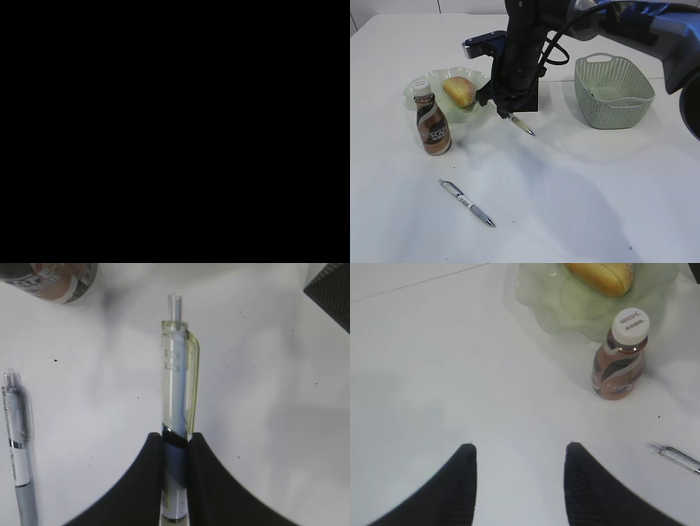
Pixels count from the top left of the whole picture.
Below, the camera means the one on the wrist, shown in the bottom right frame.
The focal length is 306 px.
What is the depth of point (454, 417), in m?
0.456
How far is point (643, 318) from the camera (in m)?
0.276
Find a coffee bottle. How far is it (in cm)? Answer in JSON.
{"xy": [621, 359], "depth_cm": 31.3}
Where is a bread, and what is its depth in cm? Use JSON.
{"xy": [598, 267], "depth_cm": 43.3}
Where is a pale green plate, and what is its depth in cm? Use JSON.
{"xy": [542, 304], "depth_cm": 46.9}
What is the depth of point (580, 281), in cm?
48.9
